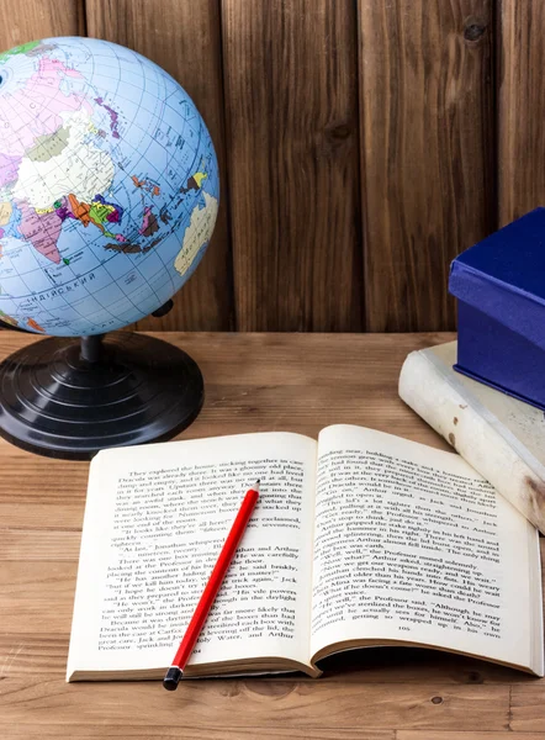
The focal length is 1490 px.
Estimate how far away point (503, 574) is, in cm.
93.7
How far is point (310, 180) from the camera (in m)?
1.196
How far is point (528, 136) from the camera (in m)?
1.159
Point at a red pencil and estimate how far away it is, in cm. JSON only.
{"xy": [210, 590], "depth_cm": 90.6}
